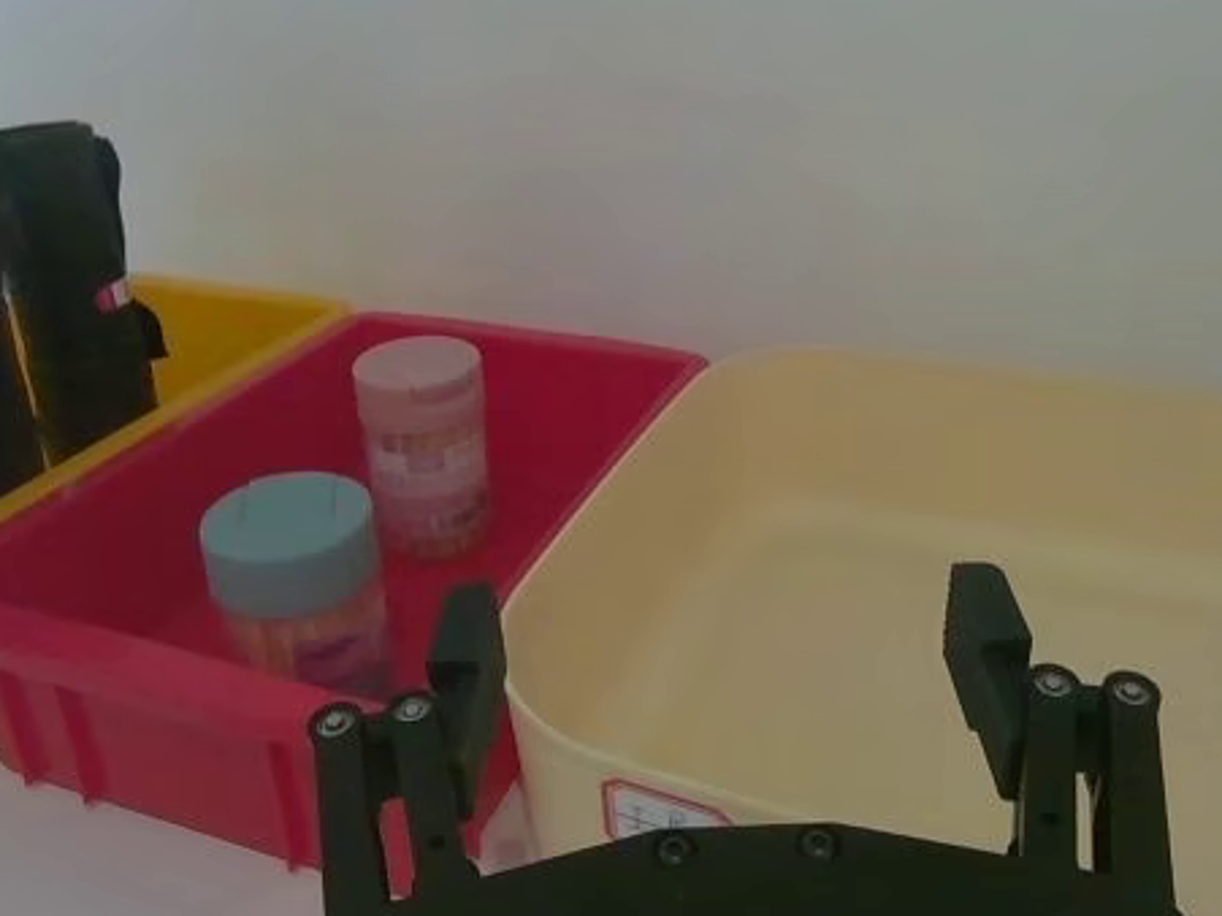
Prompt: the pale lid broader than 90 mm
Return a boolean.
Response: false

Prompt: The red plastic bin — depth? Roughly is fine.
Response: about 276 mm

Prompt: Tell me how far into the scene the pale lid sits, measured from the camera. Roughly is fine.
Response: about 409 mm

